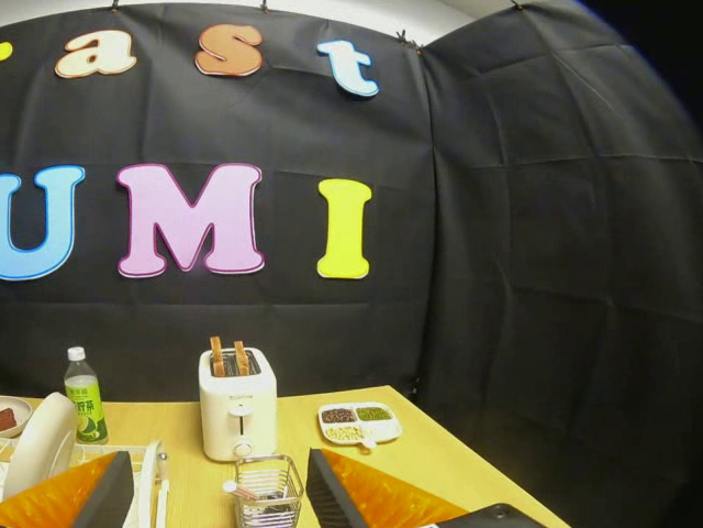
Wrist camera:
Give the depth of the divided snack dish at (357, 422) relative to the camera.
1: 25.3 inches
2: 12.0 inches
1
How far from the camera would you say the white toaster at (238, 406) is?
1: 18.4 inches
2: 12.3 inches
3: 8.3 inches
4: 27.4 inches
1
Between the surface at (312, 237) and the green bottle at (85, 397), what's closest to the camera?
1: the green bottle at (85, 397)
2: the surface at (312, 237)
1
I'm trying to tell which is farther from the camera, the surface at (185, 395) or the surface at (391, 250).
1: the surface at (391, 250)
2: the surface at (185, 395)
1
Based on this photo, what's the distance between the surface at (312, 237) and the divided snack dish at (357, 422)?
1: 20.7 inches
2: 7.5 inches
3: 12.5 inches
1
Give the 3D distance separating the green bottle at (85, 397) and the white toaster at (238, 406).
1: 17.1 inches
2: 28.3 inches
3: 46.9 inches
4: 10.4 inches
4
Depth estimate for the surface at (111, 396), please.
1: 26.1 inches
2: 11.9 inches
1
